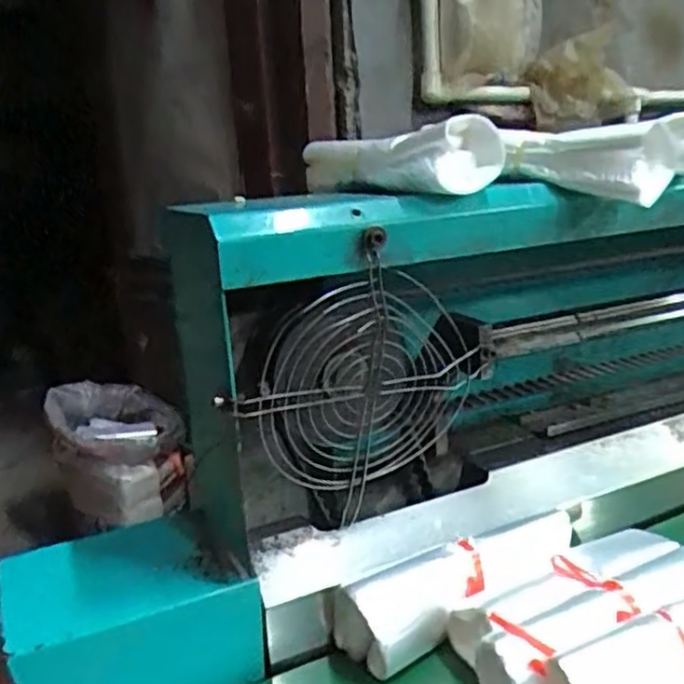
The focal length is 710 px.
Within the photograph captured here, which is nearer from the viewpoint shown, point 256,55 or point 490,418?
point 490,418

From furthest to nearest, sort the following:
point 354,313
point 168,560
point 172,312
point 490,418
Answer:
point 172,312
point 490,418
point 168,560
point 354,313

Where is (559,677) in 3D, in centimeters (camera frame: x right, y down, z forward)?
(13.9, 21.5, 45.1)

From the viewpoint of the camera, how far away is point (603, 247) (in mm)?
574

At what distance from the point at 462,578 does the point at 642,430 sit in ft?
0.897

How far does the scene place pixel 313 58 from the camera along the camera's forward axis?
4.547 feet

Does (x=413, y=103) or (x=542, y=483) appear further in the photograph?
(x=413, y=103)

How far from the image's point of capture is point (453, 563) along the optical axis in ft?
1.786

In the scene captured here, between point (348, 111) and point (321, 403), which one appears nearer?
point (321, 403)

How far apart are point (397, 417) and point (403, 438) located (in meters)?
0.035

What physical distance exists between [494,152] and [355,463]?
0.815 ft

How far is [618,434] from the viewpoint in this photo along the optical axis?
687 millimetres

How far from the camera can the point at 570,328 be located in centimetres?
61.2

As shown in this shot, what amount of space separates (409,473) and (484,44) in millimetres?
1131

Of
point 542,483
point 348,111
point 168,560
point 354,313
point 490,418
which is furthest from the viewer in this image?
point 348,111

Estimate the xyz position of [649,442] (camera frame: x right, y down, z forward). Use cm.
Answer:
(30.3, 9.9, 69.4)

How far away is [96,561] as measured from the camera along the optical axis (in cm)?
53.2

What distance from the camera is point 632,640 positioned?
0.462 meters

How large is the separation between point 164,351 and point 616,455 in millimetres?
1542

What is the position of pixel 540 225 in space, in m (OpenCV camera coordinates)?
(0.150, -0.088, 0.534)

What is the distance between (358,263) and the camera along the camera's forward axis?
474 mm

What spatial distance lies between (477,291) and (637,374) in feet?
0.743

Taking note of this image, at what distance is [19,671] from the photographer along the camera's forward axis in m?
0.450
